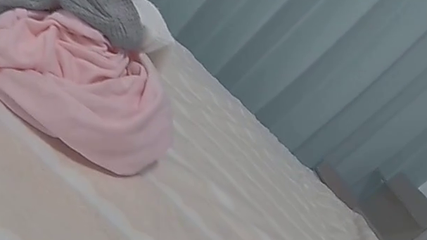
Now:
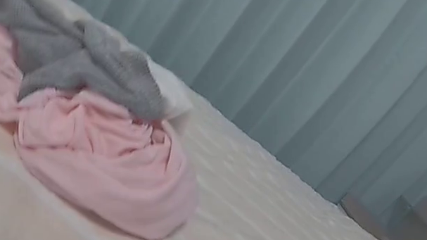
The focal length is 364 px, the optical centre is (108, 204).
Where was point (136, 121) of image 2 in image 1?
[112, 49]
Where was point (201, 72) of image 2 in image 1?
[187, 25]
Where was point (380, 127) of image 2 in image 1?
[362, 98]
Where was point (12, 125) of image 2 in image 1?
out of view
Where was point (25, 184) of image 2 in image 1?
out of view
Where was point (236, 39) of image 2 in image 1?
out of view
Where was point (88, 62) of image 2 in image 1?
out of view
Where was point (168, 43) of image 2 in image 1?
out of view
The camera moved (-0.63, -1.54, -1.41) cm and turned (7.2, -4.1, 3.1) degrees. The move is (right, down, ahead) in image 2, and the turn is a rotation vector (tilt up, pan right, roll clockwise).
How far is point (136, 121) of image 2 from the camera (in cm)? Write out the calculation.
Same point in image 1: (112, 49)
Lens distortion: too large to triangulate
Depth by eye: about 26.0 cm
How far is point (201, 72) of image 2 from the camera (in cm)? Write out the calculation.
Same point in image 1: (187, 25)
Lens distortion: too large to triangulate
Depth by eye: about 117.9 cm
